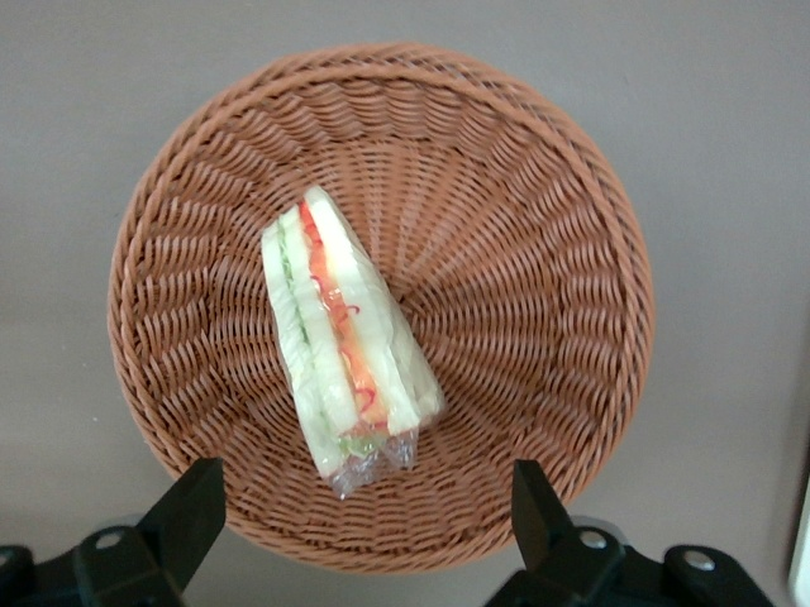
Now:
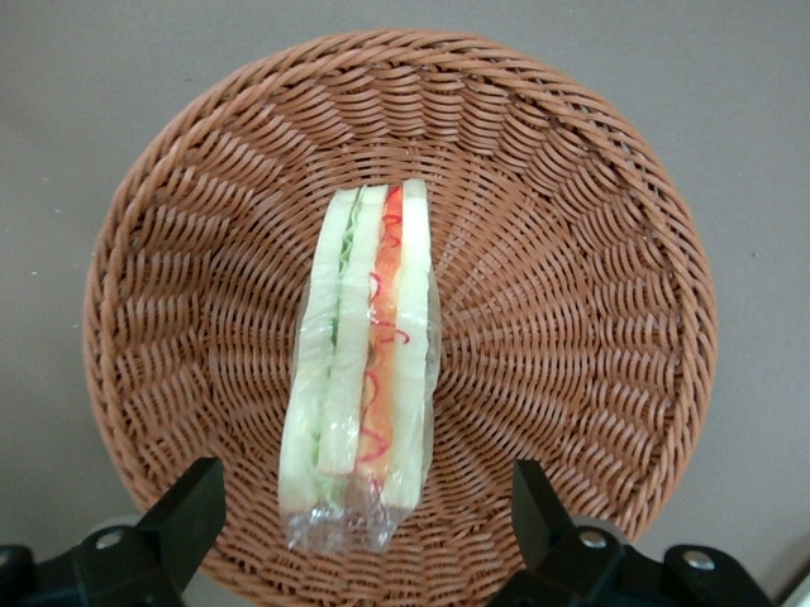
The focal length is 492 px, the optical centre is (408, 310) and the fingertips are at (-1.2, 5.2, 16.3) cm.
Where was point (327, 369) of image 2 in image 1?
[310, 364]
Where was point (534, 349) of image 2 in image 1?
[503, 297]
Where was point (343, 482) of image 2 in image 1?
[355, 434]
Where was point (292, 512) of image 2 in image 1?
[332, 473]
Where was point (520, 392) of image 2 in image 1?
[499, 338]
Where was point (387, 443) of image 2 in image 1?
[374, 389]
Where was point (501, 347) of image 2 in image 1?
[473, 301]
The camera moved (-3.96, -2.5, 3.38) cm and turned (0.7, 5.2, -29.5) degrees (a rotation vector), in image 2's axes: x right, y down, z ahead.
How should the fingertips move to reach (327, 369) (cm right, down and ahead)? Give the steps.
Match in image 1: (310, 364)
Lens distortion: small
Without the rotation = (310, 364) rotated by (-0.7, -5.2, 29.5) degrees = (248, 303)
Disparity in x = 248 − 327 = -79 px
Pixels from centre = 248 − 408 = -160 px
Depth = (focal length × move right − pixels from centre × move ahead) ÷ disparity = (492 × (-3.96) − (-160) × 3.38) ÷ (-79) = (-1948.32 − (-540.8)) ÷ (-79) = -1407.52 ÷ (-79) = 17.8 cm
Right of the camera = (x − centre x) × depth ÷ focal length = (327 − 408) × 17.8 ÷ 492 = -2.9 cm
Down from the camera = (y − centre y) × depth ÷ focal length = (369 − 310) × 17.8 ÷ 492 = 2.1 cm
From the fingertips = (right, down, depth) − fingertips = (-2.9, 2.1, 17.8) − (-1.2, 5.2, 16.3) = (-1.7, -3.1, 1.5) cm
If I closed now, would that point be between the fingertips? no
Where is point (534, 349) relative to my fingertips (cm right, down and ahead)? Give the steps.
Match in image 1: (503, 297)
Lens distortion: small
Without the rotation = (503, 297) rotated by (-0.7, -5.2, 29.5) degrees = (452, 340)
Disparity in x = 452 − 534 = -82 px
Pixels from centre = 452 − 408 = 44 px
Depth = (focal length × move right − pixels from centre × move ahead) ÷ disparity = (492 × (-3.96) − 44 × 3.38) ÷ (-82) = (-1948.32 − 148.72) ÷ (-82) = -2097.04 ÷ (-82) = 25.6 cm
Right of the camera = (x − centre x) × depth ÷ focal length = (534 − 408) × 25.6 ÷ 492 = 6.6 cm
Down from the camera = (y − centre y) × depth ÷ focal length = (349 − 310) × 25.6 ÷ 492 = 2.0 cm
From the fingertips = (right, down, depth) − fingertips = (6.6, 2.0, 25.6) − (-1.2, 5.2, 16.3) = (7.8, -3.2, 9.3) cm
If I closed now, would that point be between the fingertips? no
